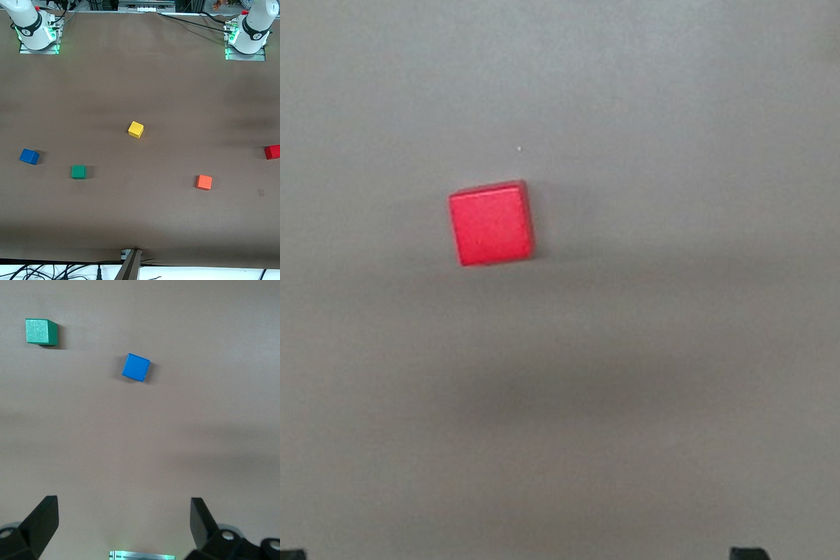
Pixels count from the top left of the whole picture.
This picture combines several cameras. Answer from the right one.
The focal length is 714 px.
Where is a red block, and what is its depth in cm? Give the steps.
Location: (492, 224)
Opposite edges: (453, 231), (533, 217)
Span in the image = √((533 − 453)² + (231 − 217)²) = 81 px
True span ≈ 5.4 cm
Distance = focal length × true span ÷ span in the image = 714 × 5.4 ÷ 81 = 47.6 cm
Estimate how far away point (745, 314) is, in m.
0.541
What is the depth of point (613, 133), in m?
0.510
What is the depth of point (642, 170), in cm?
51.6
